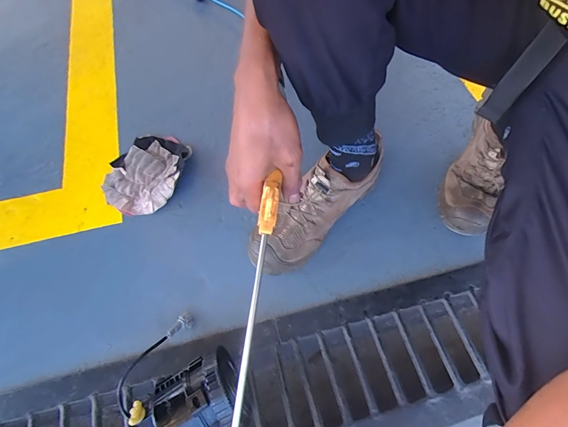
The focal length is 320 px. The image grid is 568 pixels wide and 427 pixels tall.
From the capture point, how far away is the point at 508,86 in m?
0.329

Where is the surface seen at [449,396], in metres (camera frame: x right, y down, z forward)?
(0.230, 0.254, 0.441)

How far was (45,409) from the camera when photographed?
0.438 metres

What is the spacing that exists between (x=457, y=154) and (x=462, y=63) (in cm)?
30.5

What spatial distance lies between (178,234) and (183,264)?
0.056m

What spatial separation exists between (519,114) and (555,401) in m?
0.271

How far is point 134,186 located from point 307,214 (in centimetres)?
33.4

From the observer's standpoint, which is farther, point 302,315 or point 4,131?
point 4,131

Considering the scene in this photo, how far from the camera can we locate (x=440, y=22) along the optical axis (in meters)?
0.309

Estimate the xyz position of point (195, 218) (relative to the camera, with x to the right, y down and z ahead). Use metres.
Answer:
(-0.159, 0.010, 0.572)

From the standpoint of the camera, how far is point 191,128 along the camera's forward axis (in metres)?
0.694

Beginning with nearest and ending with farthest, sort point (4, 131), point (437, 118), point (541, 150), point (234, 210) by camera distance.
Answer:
point (541, 150) → point (234, 210) → point (437, 118) → point (4, 131)

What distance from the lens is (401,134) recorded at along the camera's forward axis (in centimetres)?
65.0

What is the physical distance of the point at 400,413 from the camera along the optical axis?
1.430 feet

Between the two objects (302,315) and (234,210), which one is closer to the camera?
(302,315)

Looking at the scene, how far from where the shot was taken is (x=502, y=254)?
30.6 centimetres

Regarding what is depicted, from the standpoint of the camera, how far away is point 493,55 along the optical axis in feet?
1.151

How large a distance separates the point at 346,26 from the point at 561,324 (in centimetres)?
29.6

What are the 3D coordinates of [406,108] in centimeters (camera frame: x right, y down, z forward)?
(26.5, -22.7, 69.6)

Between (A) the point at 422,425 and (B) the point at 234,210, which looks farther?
(B) the point at 234,210

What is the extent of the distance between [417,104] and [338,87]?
1.489 feet

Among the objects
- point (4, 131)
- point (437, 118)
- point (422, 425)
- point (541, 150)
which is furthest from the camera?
point (4, 131)

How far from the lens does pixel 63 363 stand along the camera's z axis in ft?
1.525
